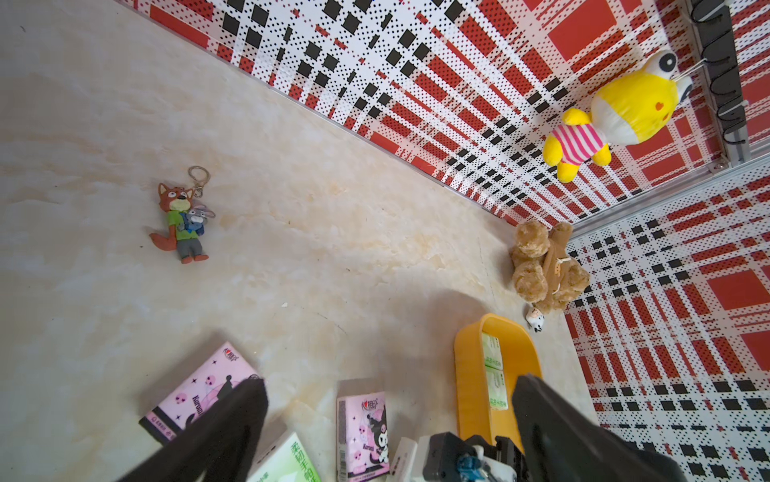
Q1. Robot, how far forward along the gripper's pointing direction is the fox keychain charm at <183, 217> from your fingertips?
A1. 7.3in

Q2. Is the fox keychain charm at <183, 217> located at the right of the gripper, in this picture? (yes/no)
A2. no

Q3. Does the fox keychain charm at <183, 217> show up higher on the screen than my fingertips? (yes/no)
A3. yes

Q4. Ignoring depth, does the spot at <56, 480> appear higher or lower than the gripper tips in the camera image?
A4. lower

